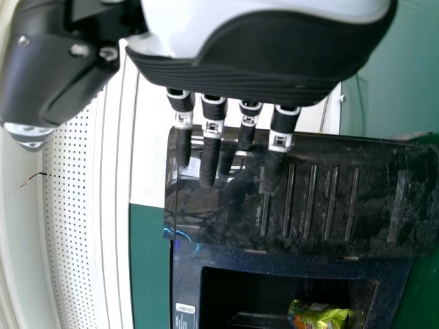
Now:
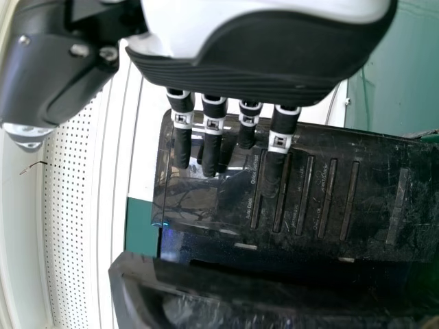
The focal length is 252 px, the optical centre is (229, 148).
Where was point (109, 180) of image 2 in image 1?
[110, 188]
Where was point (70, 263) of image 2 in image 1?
[76, 272]
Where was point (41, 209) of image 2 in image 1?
[43, 220]
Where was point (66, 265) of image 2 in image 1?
[72, 274]
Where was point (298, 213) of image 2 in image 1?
[305, 219]
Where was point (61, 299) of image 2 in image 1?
[69, 307]
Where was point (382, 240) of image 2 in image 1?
[384, 238]
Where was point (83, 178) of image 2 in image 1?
[83, 187]
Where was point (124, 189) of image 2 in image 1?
[126, 195]
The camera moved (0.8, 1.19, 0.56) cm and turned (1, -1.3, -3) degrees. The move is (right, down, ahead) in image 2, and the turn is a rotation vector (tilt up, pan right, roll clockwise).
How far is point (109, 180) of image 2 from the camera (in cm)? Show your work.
Match in image 1: (110, 188)
Lens distortion: too large to triangulate
Estimated depth ~ 49.7 cm
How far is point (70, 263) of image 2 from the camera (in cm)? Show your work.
Match in image 1: (76, 272)
Lens distortion: too large to triangulate
Estimated depth ~ 49.5 cm
